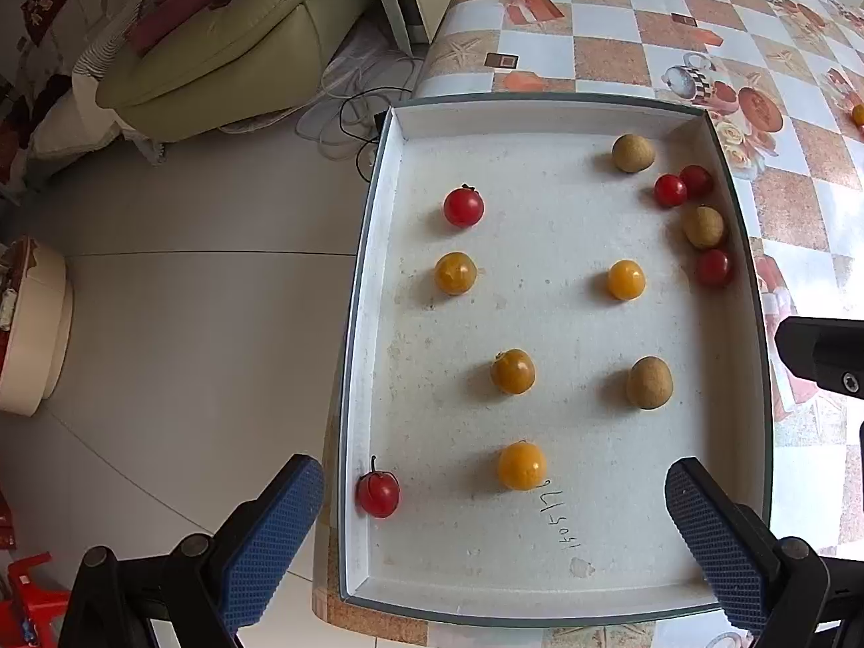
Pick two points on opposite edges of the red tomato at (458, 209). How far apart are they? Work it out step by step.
Real size ≈ 2.3 cm
Opposite edges: (445, 216), (481, 198)
Size in the image = √((481 − 445)² + (216 − 198)²) = 40 px
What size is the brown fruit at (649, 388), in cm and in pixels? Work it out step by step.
Real size ≈ 2.6 cm
Opposite edges: (649, 356), (649, 409)
Size in the image = 409 − 356 = 53 px
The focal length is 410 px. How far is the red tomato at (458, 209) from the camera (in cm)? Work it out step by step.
Distance from the camera = focal length × real size ÷ size in the image = 410 × 2.3 ÷ 40 = 23.6 cm
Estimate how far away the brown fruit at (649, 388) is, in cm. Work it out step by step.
Distance from the camera = focal length × real size ÷ size in the image = 410 × 2.6 ÷ 53 = 20.1 cm
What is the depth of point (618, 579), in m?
0.18
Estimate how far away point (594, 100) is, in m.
0.22
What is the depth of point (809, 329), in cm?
8.8
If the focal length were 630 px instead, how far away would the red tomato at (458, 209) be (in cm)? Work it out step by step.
Distance from the camera = focal length × real size ÷ size in the image = 630 × 2.3 ÷ 40 = 36.2 cm
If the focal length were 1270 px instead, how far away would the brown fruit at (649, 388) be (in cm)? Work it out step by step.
Distance from the camera = focal length × real size ÷ size in the image = 1270 × 2.6 ÷ 53 = 62.3 cm
